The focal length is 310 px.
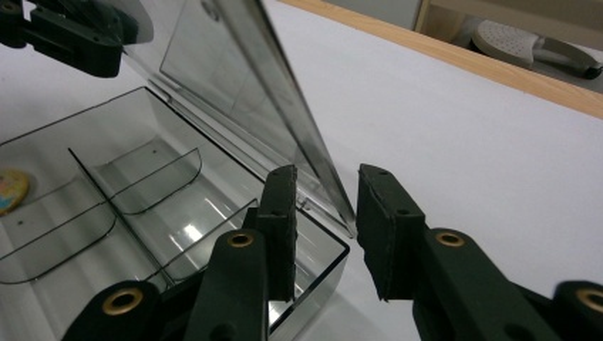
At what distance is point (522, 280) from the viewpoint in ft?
0.552

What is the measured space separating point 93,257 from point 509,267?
235 millimetres

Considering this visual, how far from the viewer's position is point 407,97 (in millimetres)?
289

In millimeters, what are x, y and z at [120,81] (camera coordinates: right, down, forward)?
(-177, -87, 302)

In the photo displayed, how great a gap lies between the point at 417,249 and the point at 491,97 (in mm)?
275

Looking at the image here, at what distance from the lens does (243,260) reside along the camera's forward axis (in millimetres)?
61

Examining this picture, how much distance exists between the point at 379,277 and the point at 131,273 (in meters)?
0.142

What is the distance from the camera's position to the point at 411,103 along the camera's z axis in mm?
283

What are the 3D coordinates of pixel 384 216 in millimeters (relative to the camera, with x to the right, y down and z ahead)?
(21, 12, 79)

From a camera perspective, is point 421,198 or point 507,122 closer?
point 421,198

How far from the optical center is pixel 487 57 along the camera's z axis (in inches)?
15.14

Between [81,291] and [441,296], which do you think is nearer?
[441,296]

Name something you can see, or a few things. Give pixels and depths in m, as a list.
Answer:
- box wall (320, 280): 0.123 m

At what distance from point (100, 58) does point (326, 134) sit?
158 millimetres

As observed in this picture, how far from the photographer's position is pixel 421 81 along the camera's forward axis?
308 mm

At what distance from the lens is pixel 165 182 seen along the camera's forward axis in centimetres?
21.2

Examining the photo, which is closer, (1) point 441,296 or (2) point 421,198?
(1) point 441,296

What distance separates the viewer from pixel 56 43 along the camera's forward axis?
15.9 cm
